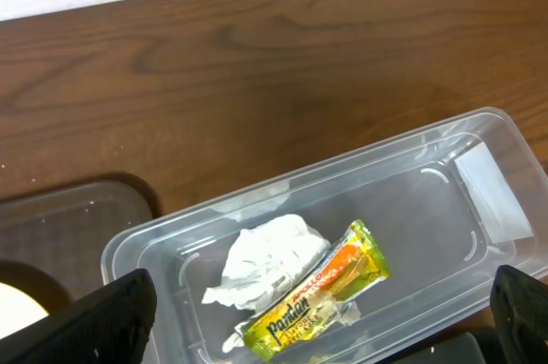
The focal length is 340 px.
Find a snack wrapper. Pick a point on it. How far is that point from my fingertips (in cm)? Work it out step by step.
Where the fingertips would meet: pixel (315, 298), depth ≈ 9.5 cm
Snack wrapper: pixel (351, 269), depth ≈ 28.1 cm
Ahead = object depth - fingertip depth = 28.1 - 9.5 = 18.6 cm
Right of the fingertips ≈ 2.9 cm
Down from the fingertips ≈ 4.5 cm
Distance = √(ahead² + right² + down²) = √(18.6² + 2.9² + 4.5²) = 19.4 cm
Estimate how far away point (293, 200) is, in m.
0.315
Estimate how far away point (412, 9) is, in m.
0.425
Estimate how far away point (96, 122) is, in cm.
34.2
